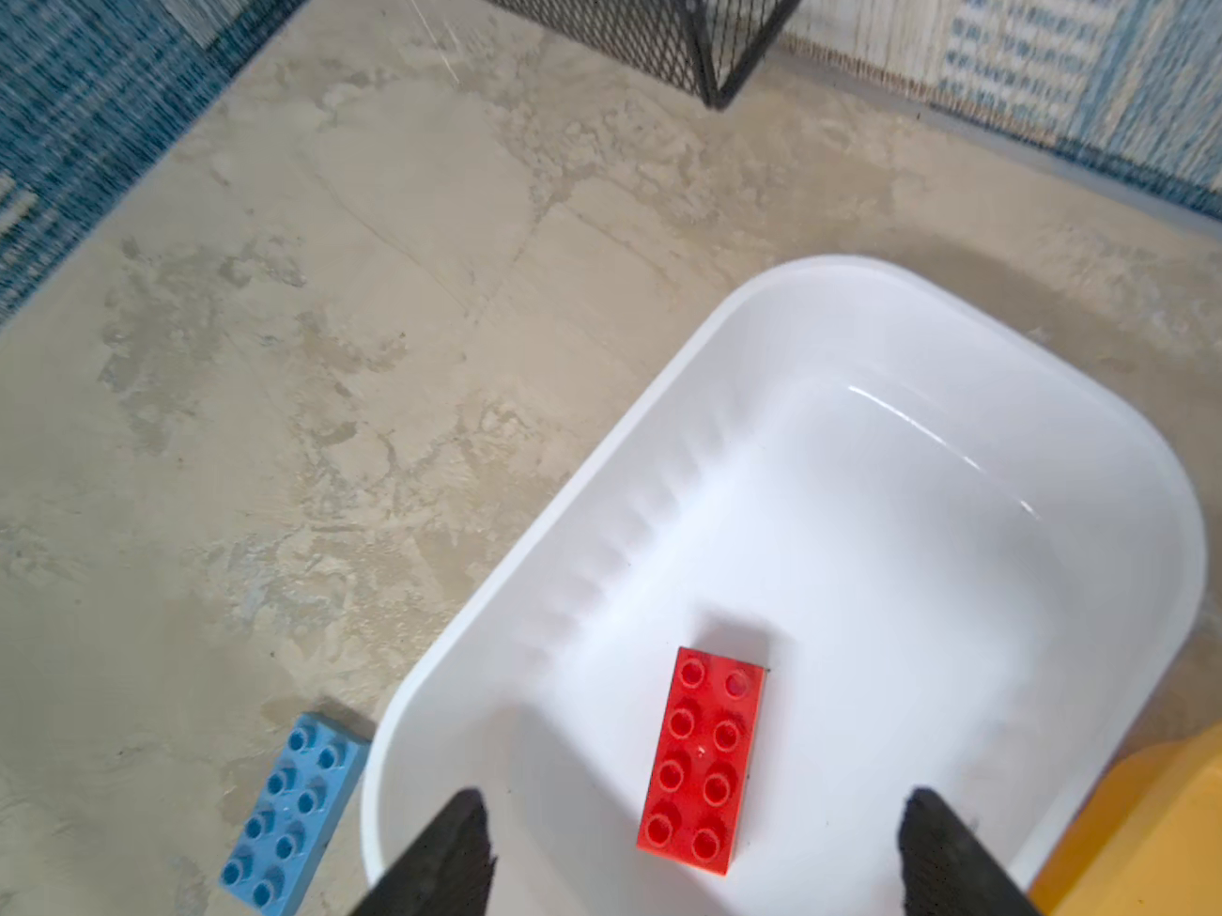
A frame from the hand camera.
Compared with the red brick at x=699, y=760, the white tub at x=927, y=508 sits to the right in the photo.
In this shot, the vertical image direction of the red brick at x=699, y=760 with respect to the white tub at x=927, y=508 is down.
